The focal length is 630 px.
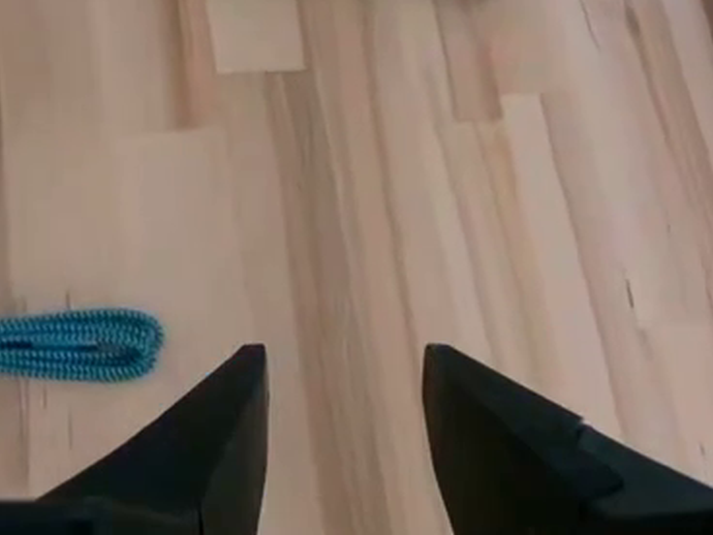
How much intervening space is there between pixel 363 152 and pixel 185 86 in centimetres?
8.5

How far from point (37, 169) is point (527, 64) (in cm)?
24.0

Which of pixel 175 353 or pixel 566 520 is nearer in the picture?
pixel 566 520

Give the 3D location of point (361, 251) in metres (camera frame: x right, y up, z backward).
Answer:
(0.001, 0.007, -0.280)

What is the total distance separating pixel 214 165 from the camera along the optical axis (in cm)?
26.8

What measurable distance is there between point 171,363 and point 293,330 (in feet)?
0.171

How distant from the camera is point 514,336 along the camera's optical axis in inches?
11.61

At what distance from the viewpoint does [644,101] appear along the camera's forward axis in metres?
0.342

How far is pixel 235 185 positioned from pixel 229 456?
0.701 feet

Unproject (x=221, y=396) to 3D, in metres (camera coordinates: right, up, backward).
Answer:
(-0.018, -0.017, -0.081)

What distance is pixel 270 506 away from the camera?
9.82 inches

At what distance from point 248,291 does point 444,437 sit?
0.177 metres

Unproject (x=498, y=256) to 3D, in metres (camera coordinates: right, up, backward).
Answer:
(0.065, 0.005, -0.300)

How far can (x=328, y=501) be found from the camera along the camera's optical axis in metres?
0.257

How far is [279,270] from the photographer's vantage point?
268 millimetres

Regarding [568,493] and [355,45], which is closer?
[568,493]

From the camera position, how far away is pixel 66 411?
9.15 inches

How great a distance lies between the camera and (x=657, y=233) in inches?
12.94

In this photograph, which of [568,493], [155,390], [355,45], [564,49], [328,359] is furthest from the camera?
[564,49]

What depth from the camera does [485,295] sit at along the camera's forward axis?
29.4cm

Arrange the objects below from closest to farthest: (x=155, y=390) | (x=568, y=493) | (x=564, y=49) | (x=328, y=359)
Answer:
1. (x=568, y=493)
2. (x=155, y=390)
3. (x=328, y=359)
4. (x=564, y=49)

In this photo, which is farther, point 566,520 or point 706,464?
point 706,464

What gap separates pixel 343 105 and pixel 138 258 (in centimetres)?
11.7
